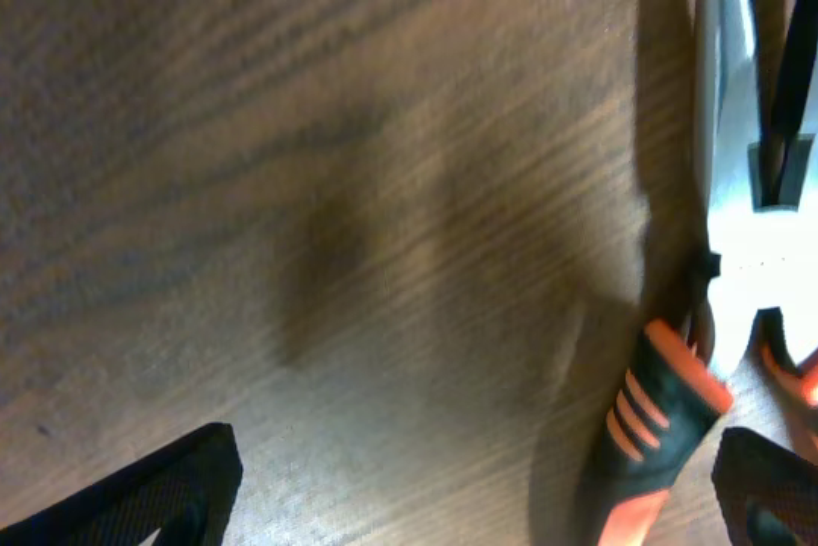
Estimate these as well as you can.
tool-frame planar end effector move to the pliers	5 centimeters to the right; 5 centimeters up
